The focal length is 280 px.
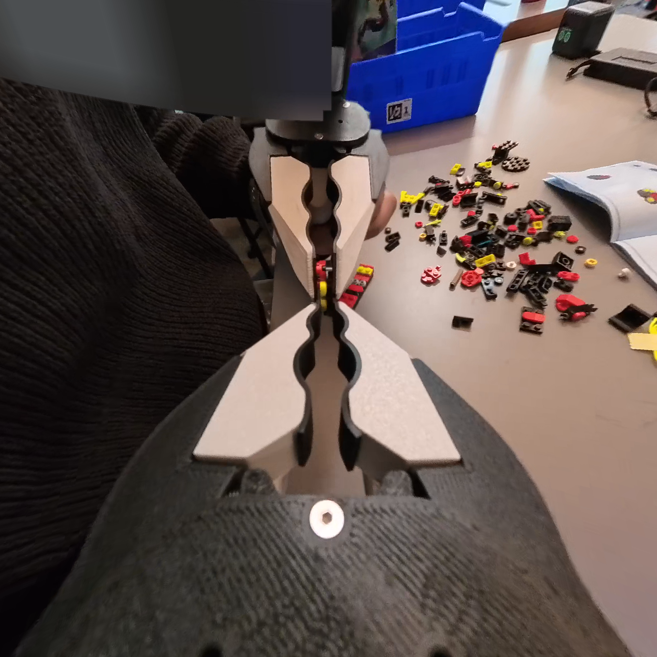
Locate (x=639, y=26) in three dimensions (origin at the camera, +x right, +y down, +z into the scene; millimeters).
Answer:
(622, -604, 552)

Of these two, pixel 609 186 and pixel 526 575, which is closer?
pixel 526 575

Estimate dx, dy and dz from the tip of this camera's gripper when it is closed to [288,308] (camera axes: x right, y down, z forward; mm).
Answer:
(-43, -7, 143)

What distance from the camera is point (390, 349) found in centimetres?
9.9

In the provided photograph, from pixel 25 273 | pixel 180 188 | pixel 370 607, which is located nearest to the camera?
pixel 370 607

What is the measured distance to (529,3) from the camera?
2.282 feet

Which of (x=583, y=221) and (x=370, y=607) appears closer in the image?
(x=370, y=607)

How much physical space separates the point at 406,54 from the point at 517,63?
349 mm

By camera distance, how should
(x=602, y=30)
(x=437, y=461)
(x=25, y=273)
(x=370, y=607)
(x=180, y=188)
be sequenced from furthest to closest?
(x=602, y=30)
(x=180, y=188)
(x=25, y=273)
(x=437, y=461)
(x=370, y=607)

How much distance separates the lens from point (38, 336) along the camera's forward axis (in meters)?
0.122

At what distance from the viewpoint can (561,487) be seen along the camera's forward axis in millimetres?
169

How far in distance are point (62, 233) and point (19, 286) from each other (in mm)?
36

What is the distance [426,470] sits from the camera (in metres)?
0.062

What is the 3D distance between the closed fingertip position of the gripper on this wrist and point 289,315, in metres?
0.143

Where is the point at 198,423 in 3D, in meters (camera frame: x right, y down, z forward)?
(-0.034, 0.025, 0.072)

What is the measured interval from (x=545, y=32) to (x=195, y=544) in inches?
41.48

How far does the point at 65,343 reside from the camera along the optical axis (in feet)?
0.442

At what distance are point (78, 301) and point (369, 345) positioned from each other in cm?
15.2

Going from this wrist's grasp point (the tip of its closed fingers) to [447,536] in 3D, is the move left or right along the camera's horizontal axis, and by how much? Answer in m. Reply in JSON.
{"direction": "right", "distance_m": 0.021}

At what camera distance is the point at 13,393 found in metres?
0.113

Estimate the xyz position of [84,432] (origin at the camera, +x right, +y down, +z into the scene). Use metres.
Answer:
(-0.128, 0.054, 0.144)

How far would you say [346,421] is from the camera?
2.87 inches

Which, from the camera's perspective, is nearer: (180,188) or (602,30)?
(180,188)

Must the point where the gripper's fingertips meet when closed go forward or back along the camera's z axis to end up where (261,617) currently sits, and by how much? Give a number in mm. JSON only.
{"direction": "back", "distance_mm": 113}

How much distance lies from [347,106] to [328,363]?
0.198 metres

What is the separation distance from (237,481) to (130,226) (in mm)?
205

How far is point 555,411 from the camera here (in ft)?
0.634
